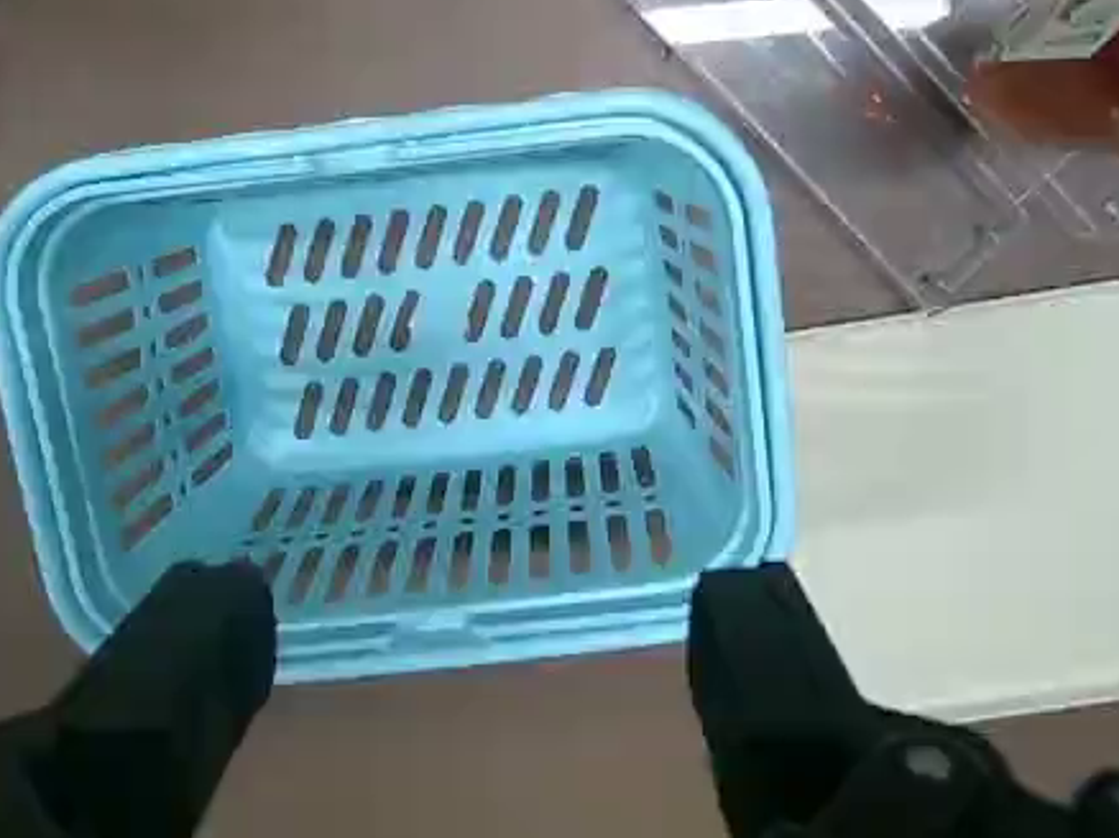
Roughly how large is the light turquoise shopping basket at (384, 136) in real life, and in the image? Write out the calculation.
Physical span ≈ 32.0 cm
Edges: (9, 441), (782, 349)
Span in the image = √((782 − 9)² + (441 − 349)²) = 778 px
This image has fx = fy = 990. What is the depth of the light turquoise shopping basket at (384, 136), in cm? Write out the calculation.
Depth = focal length × physical span ÷ span in the image = 990 × 32.0 ÷ 778 = 40.7 cm
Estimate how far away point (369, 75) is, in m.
0.557
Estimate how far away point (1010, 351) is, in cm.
57.7
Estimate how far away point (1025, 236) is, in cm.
56.6
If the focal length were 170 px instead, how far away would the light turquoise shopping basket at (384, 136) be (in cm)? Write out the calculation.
Depth = focal length × physical span ÷ span in the image = 170 × 32.0 ÷ 778 = 7.0 cm
